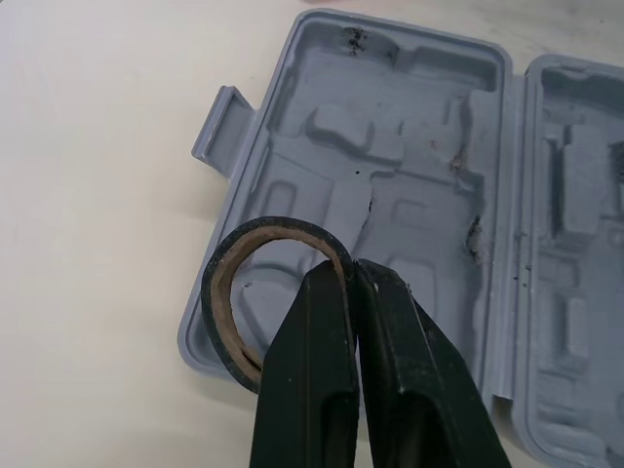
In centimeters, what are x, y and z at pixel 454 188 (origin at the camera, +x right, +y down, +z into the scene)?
(6.7, -2.2, 18.4)

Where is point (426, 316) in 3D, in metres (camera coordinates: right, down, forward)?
(0.021, 0.015, 0.073)

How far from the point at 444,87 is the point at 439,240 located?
0.301 ft

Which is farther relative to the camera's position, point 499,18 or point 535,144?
point 499,18

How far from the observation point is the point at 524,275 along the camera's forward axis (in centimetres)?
15.7

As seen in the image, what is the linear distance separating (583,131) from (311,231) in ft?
0.575

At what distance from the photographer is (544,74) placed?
7.96 inches

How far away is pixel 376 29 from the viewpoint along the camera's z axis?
0.212 m

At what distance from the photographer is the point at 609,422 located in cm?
15.1

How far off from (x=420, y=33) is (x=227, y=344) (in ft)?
0.655

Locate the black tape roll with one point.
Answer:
(235,301)

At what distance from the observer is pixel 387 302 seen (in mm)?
74

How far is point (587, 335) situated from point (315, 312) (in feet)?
0.494

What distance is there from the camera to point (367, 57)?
217 mm

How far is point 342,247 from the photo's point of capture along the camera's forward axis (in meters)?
0.094

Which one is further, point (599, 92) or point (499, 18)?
point (499, 18)

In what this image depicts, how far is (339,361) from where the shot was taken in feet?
0.198

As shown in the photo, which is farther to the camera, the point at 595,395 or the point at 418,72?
the point at 418,72
